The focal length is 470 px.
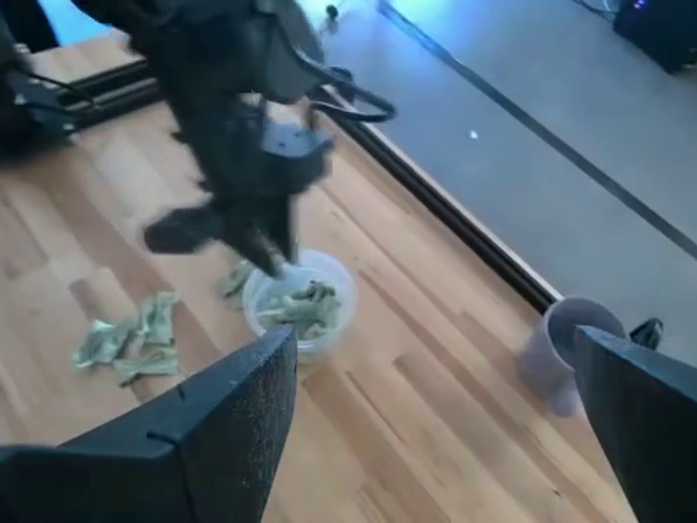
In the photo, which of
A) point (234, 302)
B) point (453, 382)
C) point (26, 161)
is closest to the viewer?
point (453, 382)

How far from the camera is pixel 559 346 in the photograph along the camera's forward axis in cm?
49.9

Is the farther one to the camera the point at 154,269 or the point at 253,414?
the point at 154,269

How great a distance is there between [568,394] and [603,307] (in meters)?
0.095

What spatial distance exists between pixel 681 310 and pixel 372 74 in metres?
1.575

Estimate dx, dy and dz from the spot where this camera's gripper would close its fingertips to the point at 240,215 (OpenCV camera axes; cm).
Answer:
(-10.4, -5.4, 26.7)

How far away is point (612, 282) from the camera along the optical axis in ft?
5.182

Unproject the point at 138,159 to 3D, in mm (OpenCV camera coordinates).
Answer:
(-277, -136, 661)

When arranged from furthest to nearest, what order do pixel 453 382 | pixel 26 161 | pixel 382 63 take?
1. pixel 382 63
2. pixel 26 161
3. pixel 453 382

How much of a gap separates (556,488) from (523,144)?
68.25 inches

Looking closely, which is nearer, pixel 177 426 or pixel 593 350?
pixel 177 426

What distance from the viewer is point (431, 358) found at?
0.526 meters

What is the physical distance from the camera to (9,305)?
0.539 metres

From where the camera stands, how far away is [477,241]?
1.972ft

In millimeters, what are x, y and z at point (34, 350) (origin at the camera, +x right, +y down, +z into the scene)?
(-318, 91, 514)

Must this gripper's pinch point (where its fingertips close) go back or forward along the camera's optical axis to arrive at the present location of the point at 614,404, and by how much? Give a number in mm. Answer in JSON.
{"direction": "back", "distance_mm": 22}

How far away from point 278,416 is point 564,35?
284.9 centimetres

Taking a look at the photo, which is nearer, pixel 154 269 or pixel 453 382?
pixel 453 382

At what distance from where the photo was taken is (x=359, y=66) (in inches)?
84.92

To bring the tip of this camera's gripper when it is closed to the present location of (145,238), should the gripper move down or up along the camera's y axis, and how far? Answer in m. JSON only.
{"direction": "up", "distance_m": 0.035}

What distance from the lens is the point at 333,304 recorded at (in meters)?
0.472

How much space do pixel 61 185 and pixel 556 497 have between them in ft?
2.233

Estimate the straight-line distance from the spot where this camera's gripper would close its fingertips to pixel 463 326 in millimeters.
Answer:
460

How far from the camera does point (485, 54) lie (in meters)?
2.262

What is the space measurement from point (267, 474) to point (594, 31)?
3004mm

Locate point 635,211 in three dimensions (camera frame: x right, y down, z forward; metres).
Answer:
(1.142, -0.200, 1.766)

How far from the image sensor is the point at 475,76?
2.166 meters
